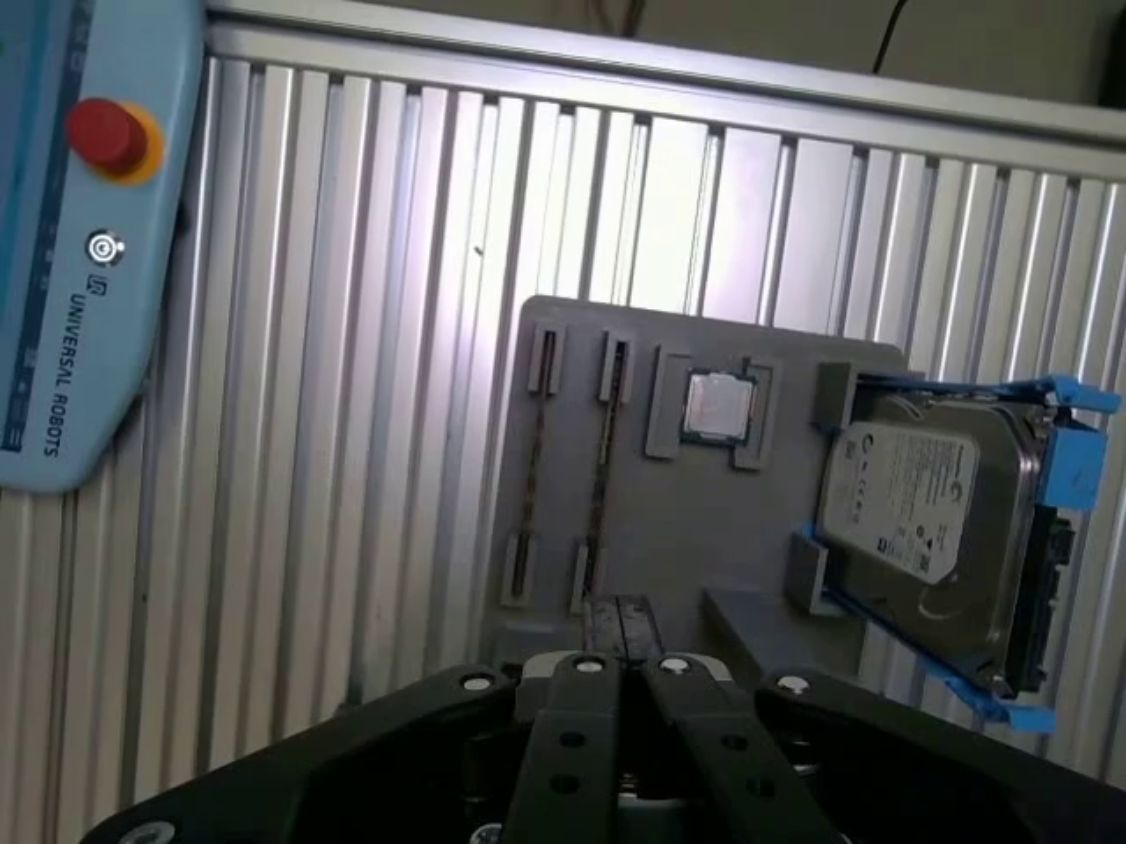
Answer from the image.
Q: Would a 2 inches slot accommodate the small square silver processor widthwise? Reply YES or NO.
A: YES
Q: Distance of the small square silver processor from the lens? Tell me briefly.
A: Depth: 14.1 inches.
